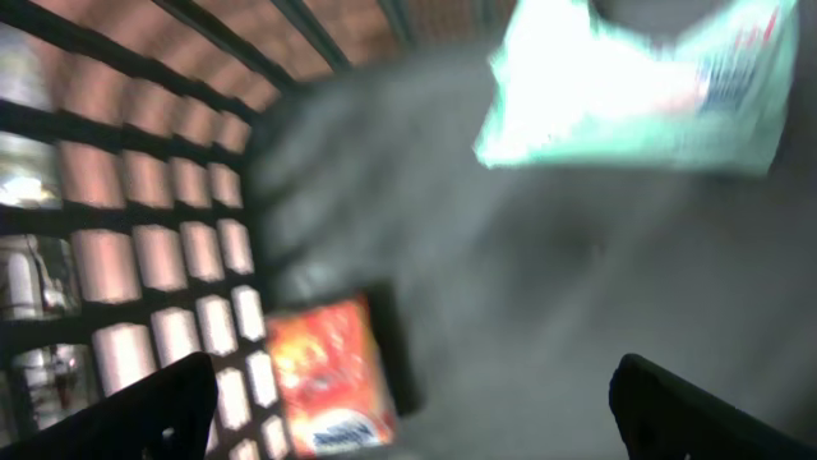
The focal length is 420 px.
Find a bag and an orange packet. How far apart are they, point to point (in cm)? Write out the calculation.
Bag: at (614, 97), depth ~ 17.3 cm
Orange packet: at (338, 408), depth ~ 20.2 cm
Difference across the image ~ 18.7 cm
Depth difference = 20.2 - 17.3 = 2.9 cm
Total distance = sqrt(difference across the image**2 + depth difference**2) = sqrt(18.7**2 + 2.9**2) = 18.9 cm
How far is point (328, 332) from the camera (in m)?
0.20
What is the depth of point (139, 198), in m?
0.16
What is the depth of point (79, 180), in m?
0.14
